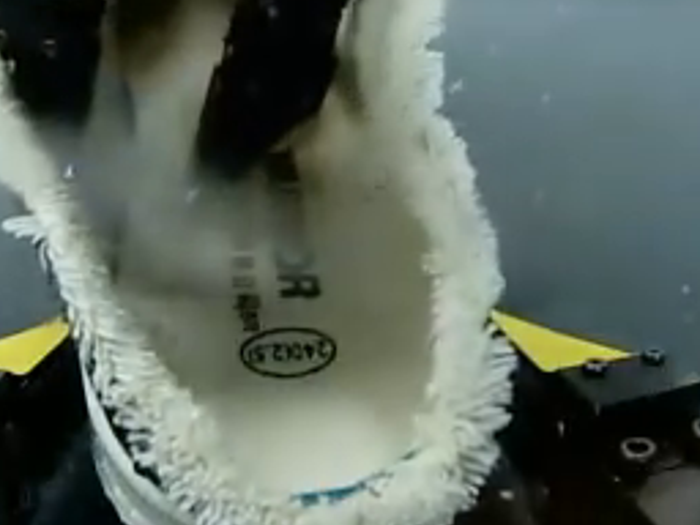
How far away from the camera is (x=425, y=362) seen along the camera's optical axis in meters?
0.100

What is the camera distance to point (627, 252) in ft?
0.542

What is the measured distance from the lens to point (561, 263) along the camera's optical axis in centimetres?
16.0

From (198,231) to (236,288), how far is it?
0.055 feet

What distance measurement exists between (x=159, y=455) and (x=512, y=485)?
0.073m

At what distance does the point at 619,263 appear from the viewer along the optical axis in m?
0.162

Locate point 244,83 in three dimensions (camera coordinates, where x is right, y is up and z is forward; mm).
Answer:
(-22, 37, 114)

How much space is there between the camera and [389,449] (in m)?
0.095

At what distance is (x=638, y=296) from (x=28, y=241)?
0.172 meters

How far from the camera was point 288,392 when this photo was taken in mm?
104

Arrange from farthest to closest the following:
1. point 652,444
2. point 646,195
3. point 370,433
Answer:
point 646,195 → point 370,433 → point 652,444

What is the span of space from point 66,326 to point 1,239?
0.065 m

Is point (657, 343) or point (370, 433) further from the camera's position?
point (657, 343)

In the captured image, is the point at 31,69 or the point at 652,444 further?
the point at 31,69

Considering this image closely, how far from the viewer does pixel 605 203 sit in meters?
0.180

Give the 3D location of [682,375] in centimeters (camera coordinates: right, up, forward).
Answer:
(5.1, -2.0, 7.8)

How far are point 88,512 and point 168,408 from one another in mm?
42

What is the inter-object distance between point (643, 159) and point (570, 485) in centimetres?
15.7

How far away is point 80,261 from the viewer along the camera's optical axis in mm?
87

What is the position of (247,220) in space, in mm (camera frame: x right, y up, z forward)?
(-23, 9, 126)

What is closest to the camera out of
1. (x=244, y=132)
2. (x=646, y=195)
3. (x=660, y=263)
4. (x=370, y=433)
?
(x=370, y=433)

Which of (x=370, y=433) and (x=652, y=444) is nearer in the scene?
(x=652, y=444)

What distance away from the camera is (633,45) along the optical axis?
0.885ft
